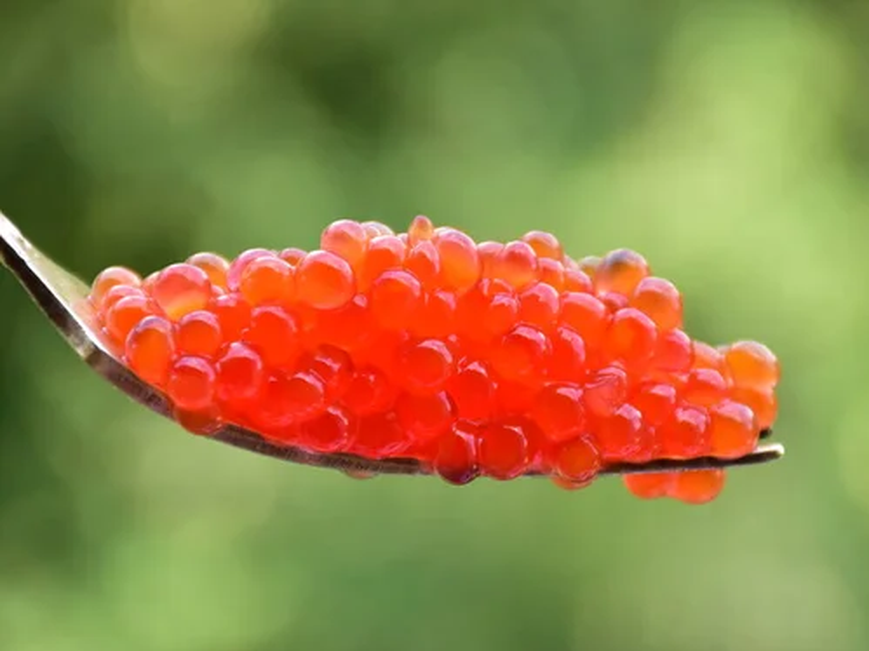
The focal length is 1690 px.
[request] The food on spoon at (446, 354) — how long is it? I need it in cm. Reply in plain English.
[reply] Around 5.9 cm, longest side.
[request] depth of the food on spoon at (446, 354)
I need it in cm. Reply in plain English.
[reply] I'd say 14.2 cm.
